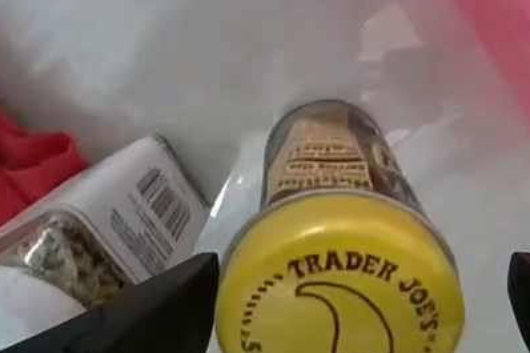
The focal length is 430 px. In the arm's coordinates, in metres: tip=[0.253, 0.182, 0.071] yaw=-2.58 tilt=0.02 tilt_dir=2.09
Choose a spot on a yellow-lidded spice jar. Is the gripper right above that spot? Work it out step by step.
Yellow-lidded spice jar: at (340, 307)
Where the gripper would land: (368, 274)
Offset right in the picture ≈ -0.008 m
Offset up in the picture ≈ 0.012 m, ignoring height (the point only appears below the landing spot because of the viewpoint)
Picture right, in the arm's axes = (cos(yaw), sin(yaw)) = (cos(-2.58), sin(-2.58)) = (-0.846, -0.533)
Picture up, in the arm's axes = (-sin(yaw), cos(yaw)) = (0.533, -0.846)
Move = offset right · picture right + offset up · picture up = -0.008 · (-0.846, -0.533) + 0.012 · (0.533, -0.846) = (0.013, -0.006) m
Target = tip + move = (0.253, 0.182) + (0.013, -0.006) = (0.266, 0.176) m
Length of the move = √(0.013² + (-0.006)²) = 0.014 m
Lined up (within 0.02 m)? 0.014 < 0.02, so yes
